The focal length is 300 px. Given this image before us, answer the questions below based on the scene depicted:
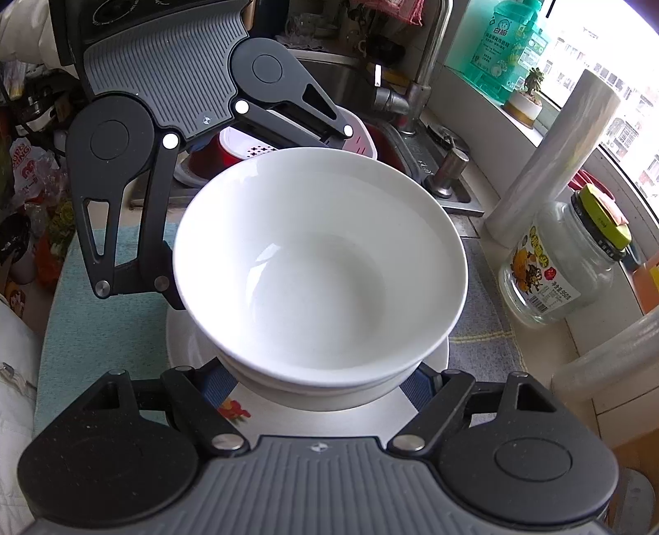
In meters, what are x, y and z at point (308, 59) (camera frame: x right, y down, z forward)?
(-0.028, -0.594, 0.660)

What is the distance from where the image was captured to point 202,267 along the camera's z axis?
0.338 feet

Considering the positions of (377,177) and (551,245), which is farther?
(551,245)

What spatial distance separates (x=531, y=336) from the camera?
27.2cm

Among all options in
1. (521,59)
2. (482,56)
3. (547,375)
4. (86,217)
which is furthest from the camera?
(482,56)

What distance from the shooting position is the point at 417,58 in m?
0.561

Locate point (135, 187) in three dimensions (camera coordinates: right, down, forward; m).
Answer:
(-0.200, -0.103, 0.280)

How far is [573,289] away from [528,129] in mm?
316

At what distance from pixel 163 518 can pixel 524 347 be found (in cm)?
33.2

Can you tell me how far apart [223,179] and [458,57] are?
25.06 inches

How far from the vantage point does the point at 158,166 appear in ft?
0.366

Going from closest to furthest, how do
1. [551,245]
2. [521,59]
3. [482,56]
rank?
[551,245] < [521,59] < [482,56]

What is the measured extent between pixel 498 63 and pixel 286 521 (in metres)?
0.638

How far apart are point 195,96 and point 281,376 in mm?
125

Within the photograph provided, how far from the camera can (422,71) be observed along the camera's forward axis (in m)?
0.375

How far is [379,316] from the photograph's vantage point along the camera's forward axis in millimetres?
125

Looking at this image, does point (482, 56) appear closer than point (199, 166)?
No

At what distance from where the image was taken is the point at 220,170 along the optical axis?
0.336m

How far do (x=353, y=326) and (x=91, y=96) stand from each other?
154mm

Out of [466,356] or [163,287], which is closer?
[163,287]

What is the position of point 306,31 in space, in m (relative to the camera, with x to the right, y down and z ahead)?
(-0.039, -0.755, 0.693)

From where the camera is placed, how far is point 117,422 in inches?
2.14

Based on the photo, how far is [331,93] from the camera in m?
0.729
